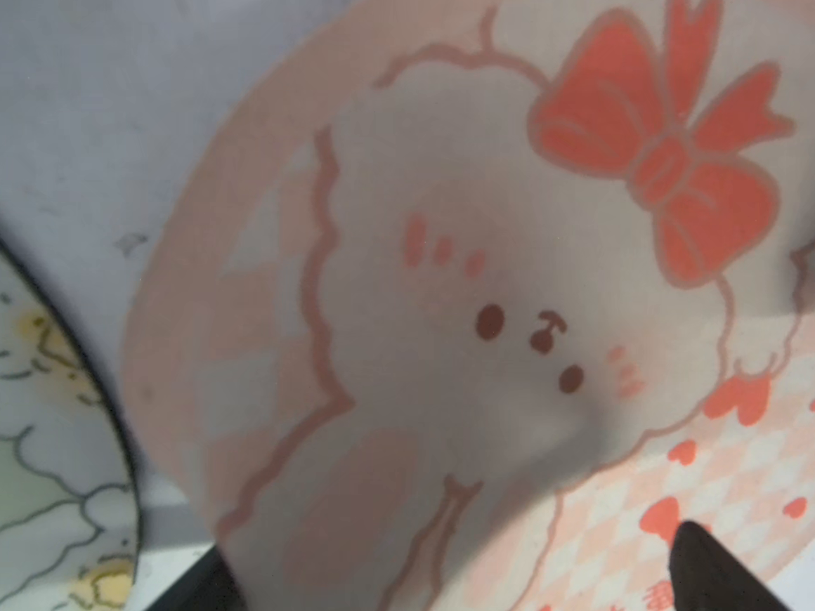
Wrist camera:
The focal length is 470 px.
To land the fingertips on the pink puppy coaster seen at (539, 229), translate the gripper 0.4 inches to the right, 2.3 inches up and 0.5 inches forward.
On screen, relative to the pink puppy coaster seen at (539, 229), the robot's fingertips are lower.
